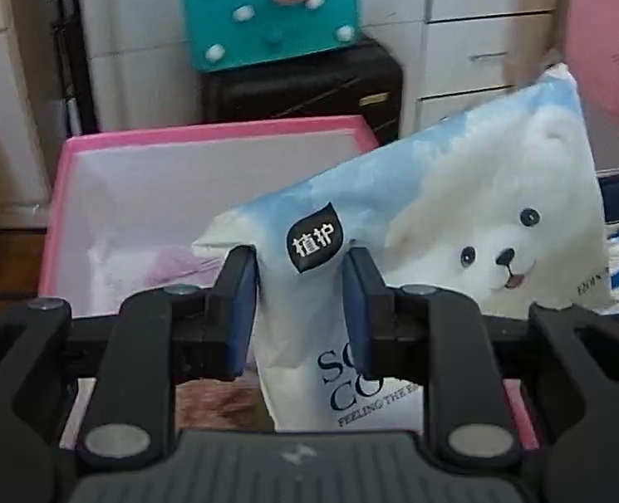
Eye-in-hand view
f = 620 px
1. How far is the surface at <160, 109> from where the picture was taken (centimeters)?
Looks like 121.4 centimeters.
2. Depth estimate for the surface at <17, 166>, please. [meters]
1.324 meters or so.
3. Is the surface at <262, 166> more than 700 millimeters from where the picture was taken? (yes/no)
No
